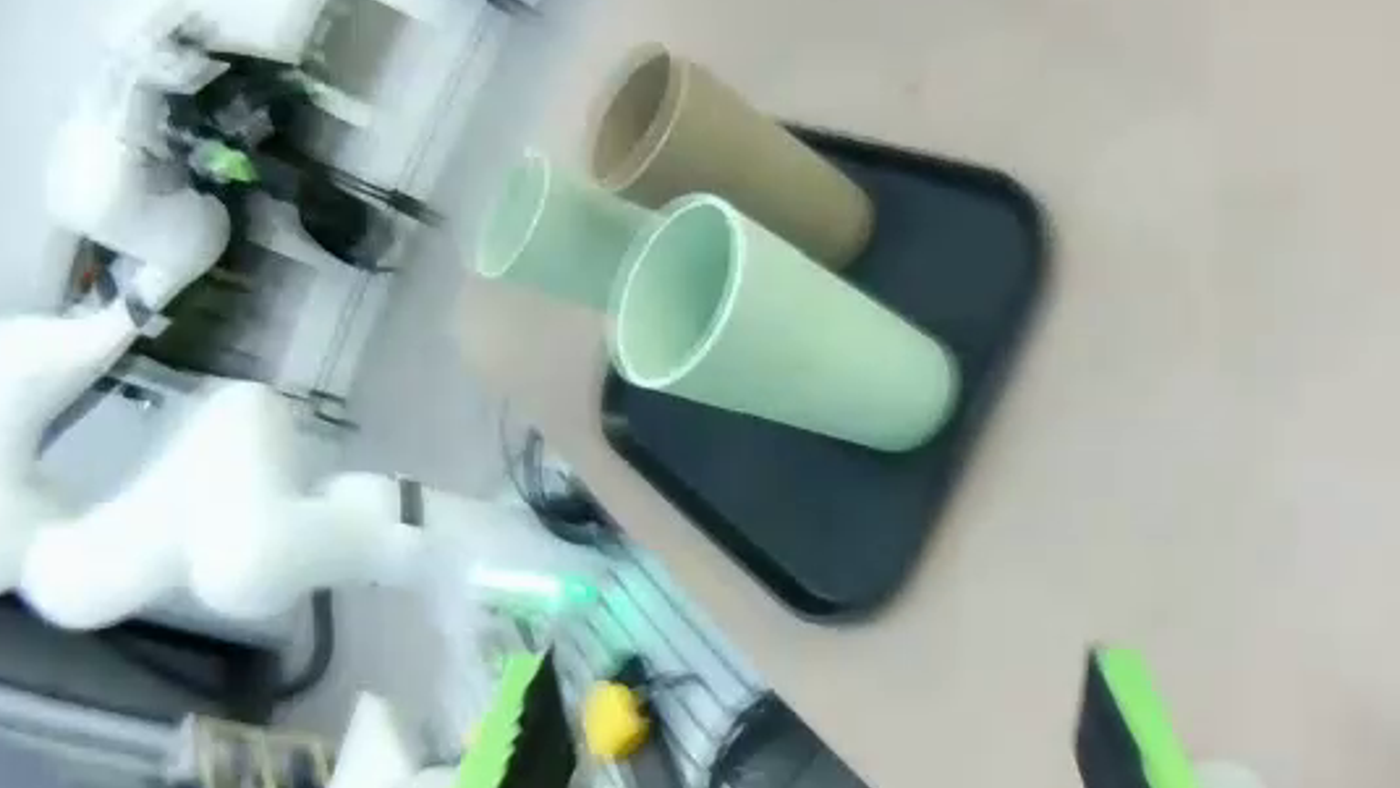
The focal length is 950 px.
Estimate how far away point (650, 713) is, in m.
0.815
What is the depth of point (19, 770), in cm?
233.3
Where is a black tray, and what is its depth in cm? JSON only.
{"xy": [828, 519], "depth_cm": 52.8}
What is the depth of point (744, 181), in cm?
49.5
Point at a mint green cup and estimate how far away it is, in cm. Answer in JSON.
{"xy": [728, 323], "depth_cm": 37.5}
